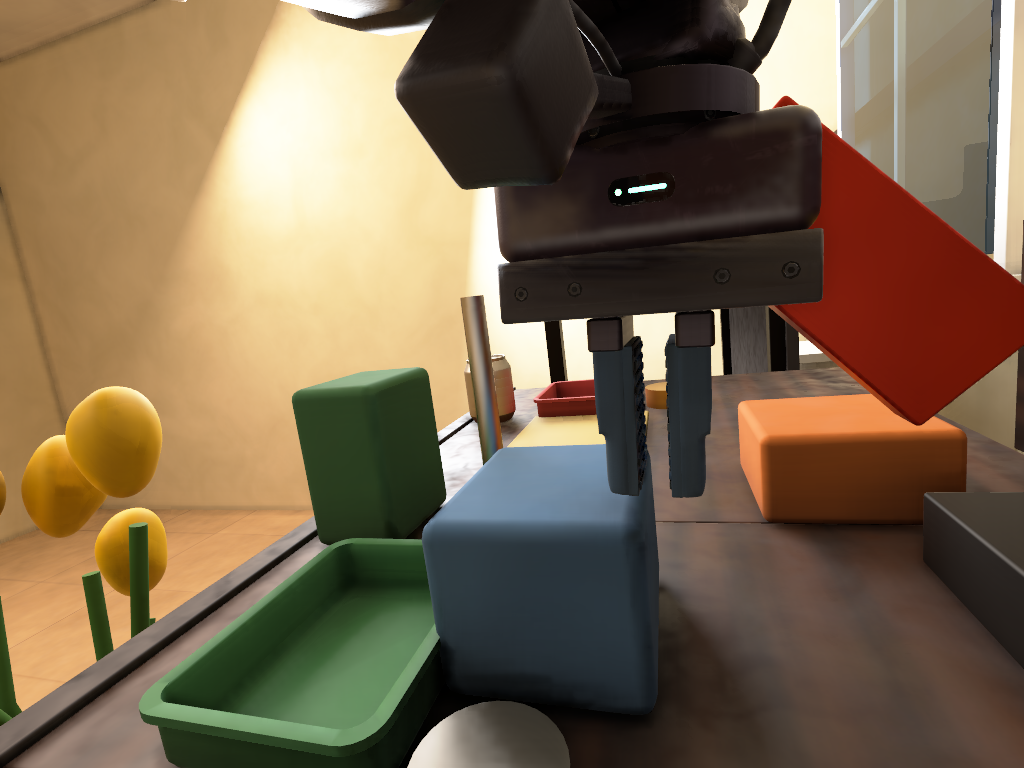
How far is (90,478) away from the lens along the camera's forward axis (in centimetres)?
60.4

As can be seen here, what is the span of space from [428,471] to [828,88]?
218.7cm

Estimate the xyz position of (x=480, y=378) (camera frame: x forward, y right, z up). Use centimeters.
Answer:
(34.3, -2.1, 0.4)

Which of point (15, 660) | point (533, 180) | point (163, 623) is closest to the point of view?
point (533, 180)

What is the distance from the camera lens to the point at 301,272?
2589 mm

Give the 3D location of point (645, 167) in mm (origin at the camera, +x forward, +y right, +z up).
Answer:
(147, 39, 63)

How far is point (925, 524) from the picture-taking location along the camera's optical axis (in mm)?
265

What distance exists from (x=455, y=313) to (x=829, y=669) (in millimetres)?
2270

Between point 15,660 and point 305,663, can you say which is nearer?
point 305,663

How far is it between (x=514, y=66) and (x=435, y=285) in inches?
94.17

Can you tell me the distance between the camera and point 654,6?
5.76 inches

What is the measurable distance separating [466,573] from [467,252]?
7.337 ft

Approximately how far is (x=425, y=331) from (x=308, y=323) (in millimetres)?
665

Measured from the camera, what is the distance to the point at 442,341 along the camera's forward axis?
8.016 ft

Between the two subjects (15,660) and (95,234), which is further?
(95,234)

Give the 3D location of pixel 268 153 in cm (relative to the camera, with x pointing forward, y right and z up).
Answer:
(251.3, -120.5, 114.1)

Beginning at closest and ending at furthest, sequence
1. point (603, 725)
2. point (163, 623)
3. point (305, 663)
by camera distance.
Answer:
1. point (603, 725)
2. point (305, 663)
3. point (163, 623)

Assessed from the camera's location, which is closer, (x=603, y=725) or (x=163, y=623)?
(x=603, y=725)

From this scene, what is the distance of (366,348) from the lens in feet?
8.424

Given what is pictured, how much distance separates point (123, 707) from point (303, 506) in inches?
113.15

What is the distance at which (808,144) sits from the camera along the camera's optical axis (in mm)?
135

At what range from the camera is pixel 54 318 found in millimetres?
3145

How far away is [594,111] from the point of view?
0.117 meters
